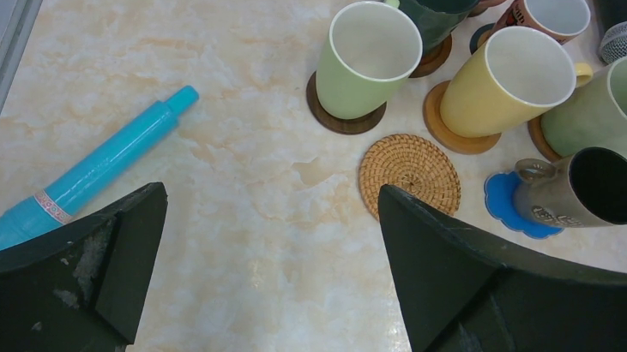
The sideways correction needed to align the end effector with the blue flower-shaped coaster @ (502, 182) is twenty-five centimetres to the right.
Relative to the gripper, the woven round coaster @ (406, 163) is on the right.
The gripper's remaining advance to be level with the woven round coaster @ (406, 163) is sixteen centimetres.
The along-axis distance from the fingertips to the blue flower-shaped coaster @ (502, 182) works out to fourteen centimetres.
